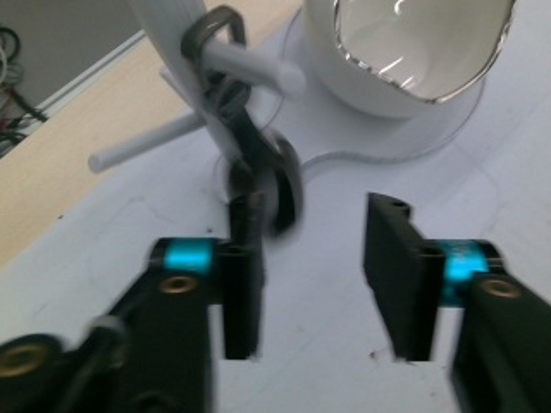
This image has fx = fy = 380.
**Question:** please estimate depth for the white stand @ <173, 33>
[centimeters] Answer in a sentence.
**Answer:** Looking through the camera, the white stand @ <173, 33> is about 11.4 centimeters away.

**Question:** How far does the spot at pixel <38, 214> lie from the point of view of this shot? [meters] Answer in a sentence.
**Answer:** Along the camera's viewing axis, the spot at pixel <38, 214> is 0.319 meters out.

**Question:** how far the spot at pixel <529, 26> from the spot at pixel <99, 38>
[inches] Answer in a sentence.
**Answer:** The direct distance between the spot at pixel <529, 26> and the spot at pixel <99, 38> works out to 44.7 inches.

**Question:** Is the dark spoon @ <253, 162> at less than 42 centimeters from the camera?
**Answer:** Yep

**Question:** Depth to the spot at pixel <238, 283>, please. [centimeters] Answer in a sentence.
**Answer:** In this image, the depth of the spot at pixel <238, 283> is roughly 8.2 centimeters.

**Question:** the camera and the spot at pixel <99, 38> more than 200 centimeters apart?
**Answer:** Nope

